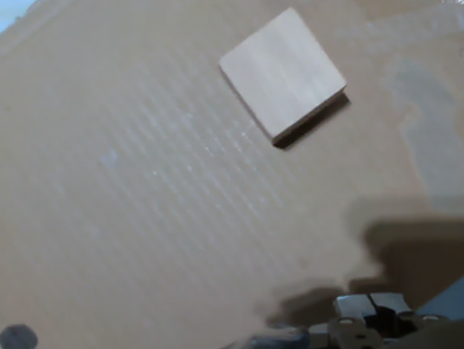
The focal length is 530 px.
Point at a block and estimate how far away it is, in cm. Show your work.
Location: (281, 72)
Edge pixels: (254, 35), (312, 115)
Span in pixels = √((312 − 254)² + (115 − 35)²) = 99 px
Physical span ≈ 5.1 cm
Depth = focal length × physical span / span in pixels = 530 × 5.1 / 99 = 27.3 cm
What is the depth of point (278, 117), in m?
0.275
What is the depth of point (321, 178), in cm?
32.5
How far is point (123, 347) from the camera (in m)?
0.326
